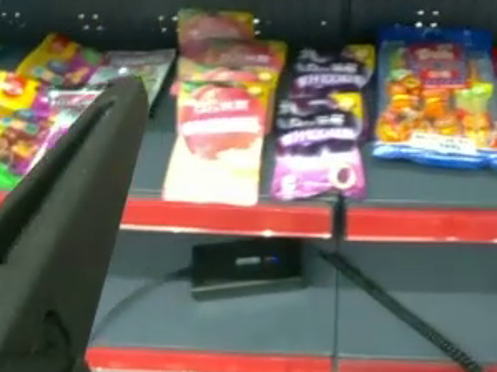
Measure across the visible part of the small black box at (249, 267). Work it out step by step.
Actual size ≈ 18.9 cm
Opposite edges: (191, 273), (300, 262)
Size in the image = √((300 − 191)² + (273 − 262)²) = 110 px
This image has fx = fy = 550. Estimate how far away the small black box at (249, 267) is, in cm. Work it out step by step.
Distance = focal length × actual size / size in the image = 550 × 18.9 / 110 = 94.5 cm
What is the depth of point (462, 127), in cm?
65.7
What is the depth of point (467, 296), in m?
0.953
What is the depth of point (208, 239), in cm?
99.8
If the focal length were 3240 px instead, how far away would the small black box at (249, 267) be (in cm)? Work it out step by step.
Distance = focal length × actual size / size in the image = 3240 × 18.9 / 110 = 556.7 cm
